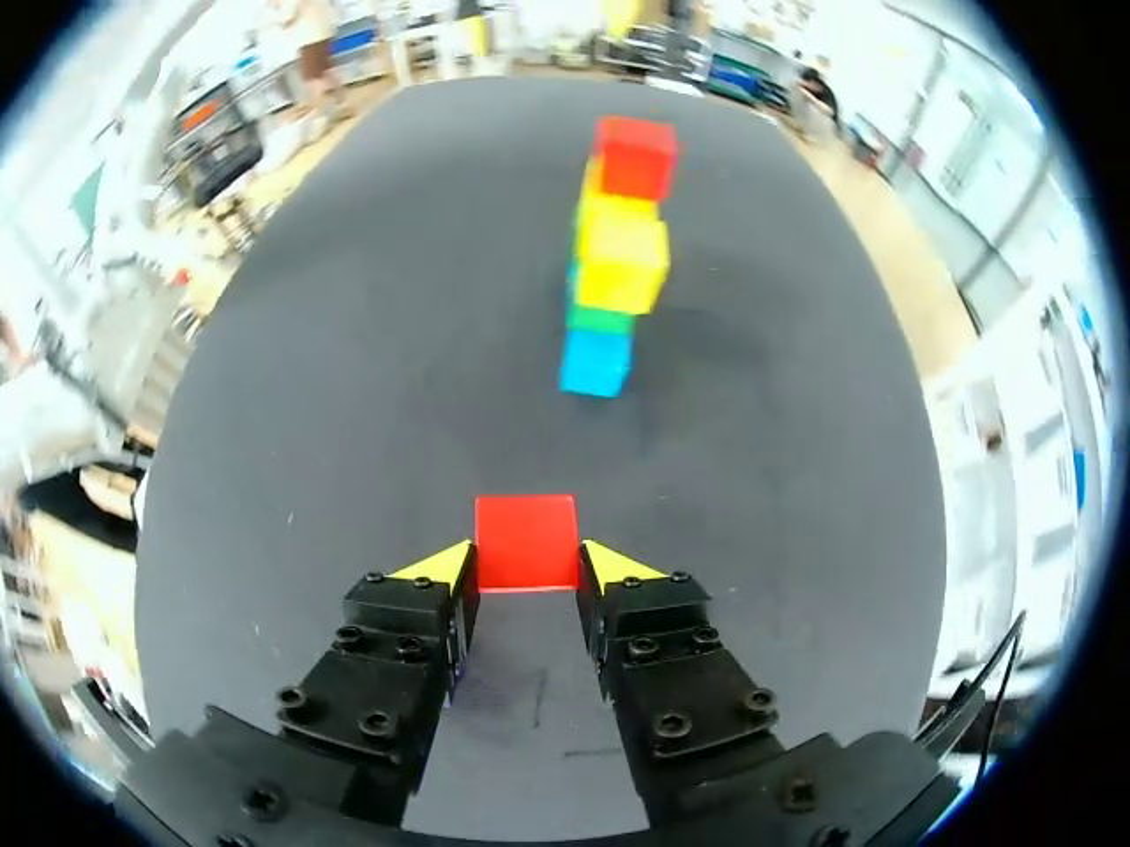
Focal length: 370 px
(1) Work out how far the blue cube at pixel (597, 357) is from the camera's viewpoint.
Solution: It's 18.2cm away.
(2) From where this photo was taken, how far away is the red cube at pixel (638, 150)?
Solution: Estimated at 12.3cm.
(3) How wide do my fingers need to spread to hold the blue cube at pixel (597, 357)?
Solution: 3.4cm, roughly.
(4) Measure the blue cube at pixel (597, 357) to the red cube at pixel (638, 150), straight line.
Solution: Straight line: 10.1cm.
